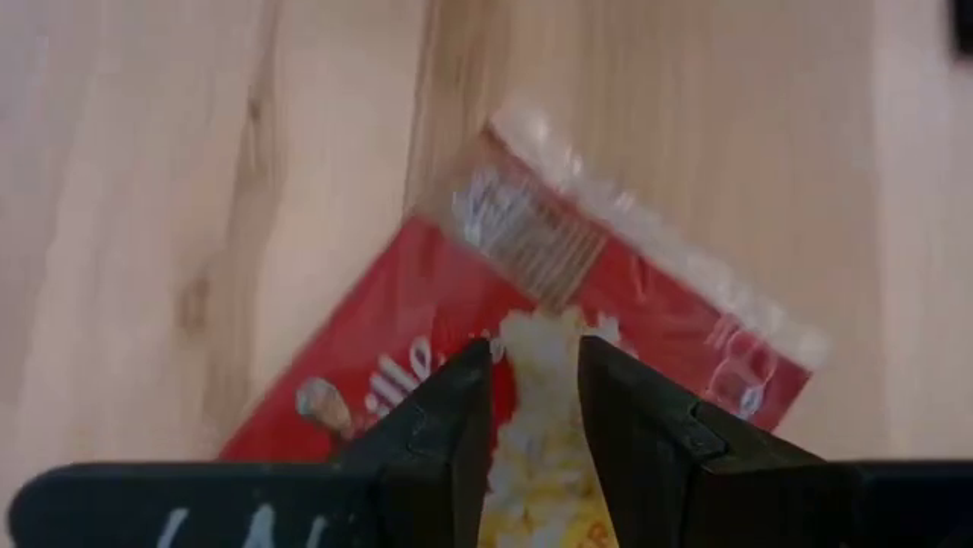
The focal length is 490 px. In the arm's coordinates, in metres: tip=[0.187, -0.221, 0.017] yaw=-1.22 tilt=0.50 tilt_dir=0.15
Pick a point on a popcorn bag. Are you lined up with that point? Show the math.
Popcorn bag: at (528, 261)
Spot straight below the gripper: (524, 363)
Gap right in the picture ≈ 0.002 m
Gap up in the picture ≈ 0.026 m
Picture right, in the arm's axes = (cos(yaw), sin(yaw)) = (cos(-1.22), sin(-1.22)) = (0.344, -0.939)
Picture up, in the arm's axes = (-sin(yaw), cos(yaw)) = (0.939, 0.344)
Move = gap right × picture right + gap up × picture up = 0.002 × (0.344, -0.939) + 0.026 × (0.939, 0.344) = (0.025, 0.007) m
New position = tip + move = (0.187, -0.221) + (0.025, 0.007) = (0.212, -0.214) m
Length of the move = √(0.025² + 0.007²) = 0.026 m
Lined up (within 0.02 m)? 0.026 ≥ 0.02, so no
